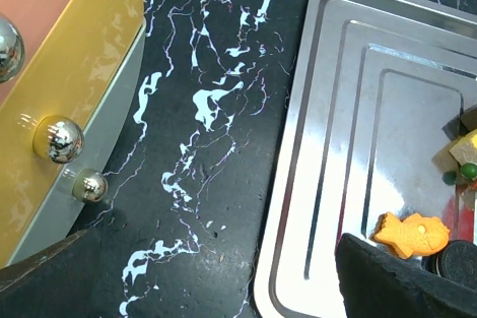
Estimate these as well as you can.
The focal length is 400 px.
Where would you grab the silver steel tray at (x=394, y=62), its right or left side, to pull it in toward the middle of the image?
left
Measuring x from the photo's centre, increasing to the left, is the silver steel tray at (x=394, y=62)'s horizontal error negative or positive?
negative
